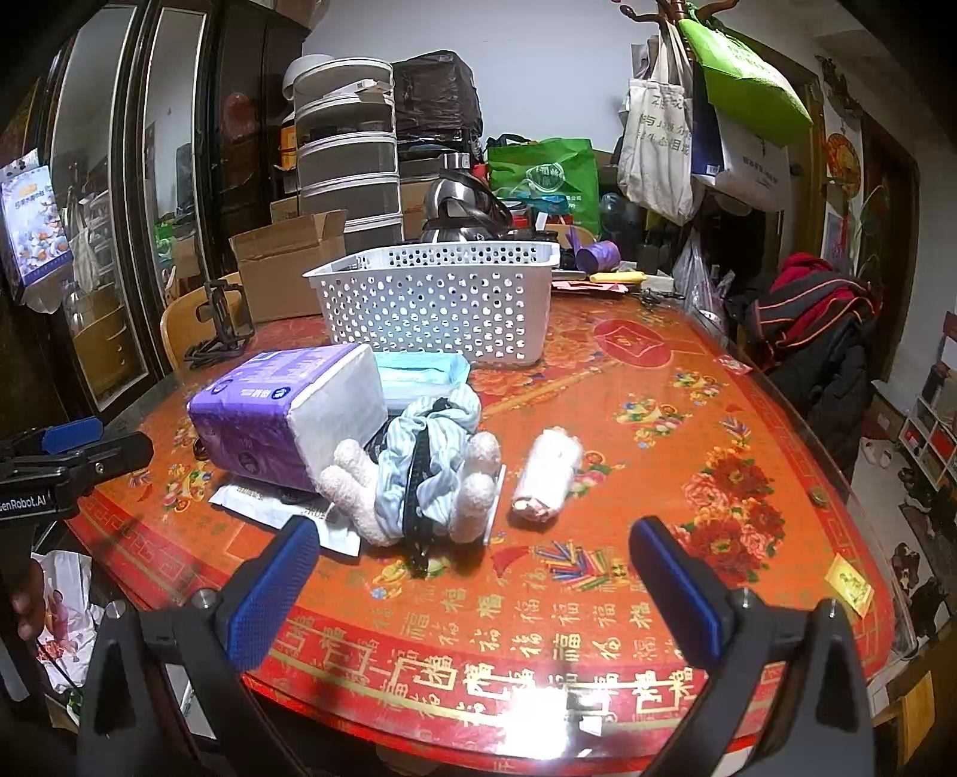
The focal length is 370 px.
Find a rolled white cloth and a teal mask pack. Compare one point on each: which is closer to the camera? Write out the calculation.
Rolled white cloth: at (548, 474), depth ≈ 23.5 cm
Teal mask pack: at (423, 373), depth ≈ 34.7 cm
Comparison: 23.5 < 34.7
Closer to the camera: rolled white cloth
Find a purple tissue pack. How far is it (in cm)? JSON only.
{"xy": [281, 413], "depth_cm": 18.4}
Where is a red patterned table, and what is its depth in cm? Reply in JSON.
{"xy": [658, 418], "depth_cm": 32.7}
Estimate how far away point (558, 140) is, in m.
0.969
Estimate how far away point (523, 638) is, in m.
0.166
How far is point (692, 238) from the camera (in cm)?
79.9
